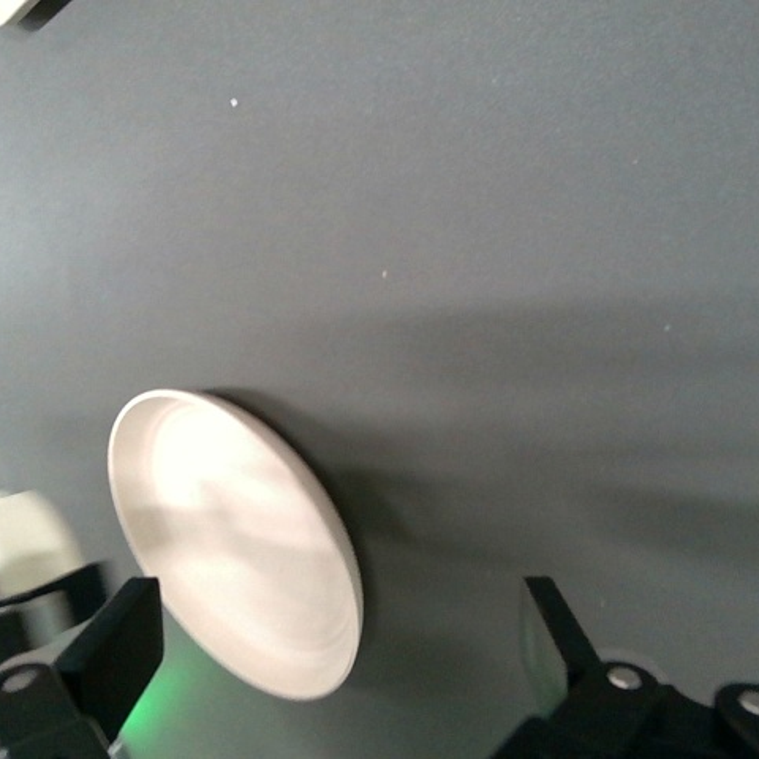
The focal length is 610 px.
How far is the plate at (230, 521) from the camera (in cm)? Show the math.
Physical size ≈ 18.9 cm
Opposite edges: (145, 393), (335, 688)
Size in the image = √((335 − 145)² + (688 − 393)²) = 351 px
Depth = focal length × physical size ÷ size in the image = 610 × 18.9 ÷ 351 = 32.8 cm
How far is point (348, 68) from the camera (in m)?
0.224
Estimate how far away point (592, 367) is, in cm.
21.3
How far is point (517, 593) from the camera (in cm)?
26.7
